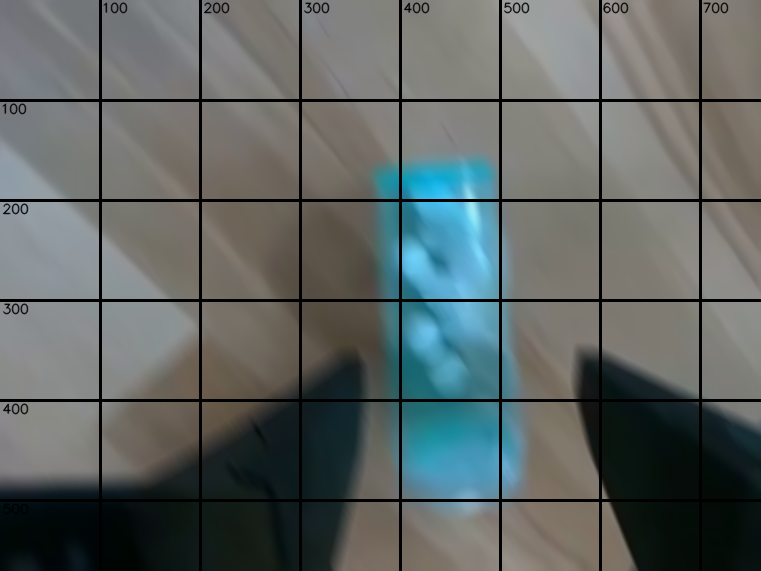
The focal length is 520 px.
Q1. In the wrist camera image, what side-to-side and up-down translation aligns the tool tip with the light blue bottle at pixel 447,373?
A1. 0.7 cm left / 0.5 cm up

